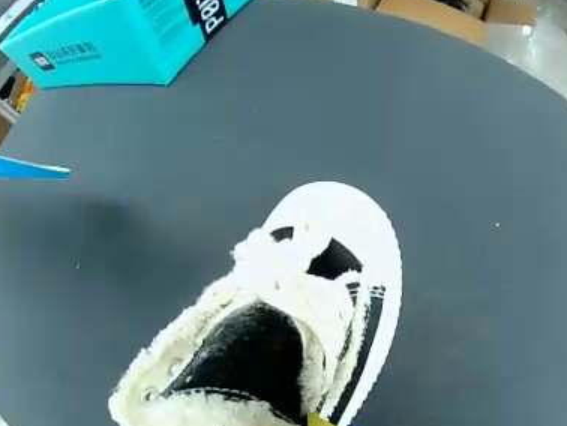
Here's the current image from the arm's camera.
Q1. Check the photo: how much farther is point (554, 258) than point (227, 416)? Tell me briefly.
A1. Looks like 13.8 centimetres.

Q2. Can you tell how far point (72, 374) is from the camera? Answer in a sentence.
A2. I'd say 22.7 centimetres.

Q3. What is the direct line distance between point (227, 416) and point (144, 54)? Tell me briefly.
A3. Somewhere around 35.6 centimetres.

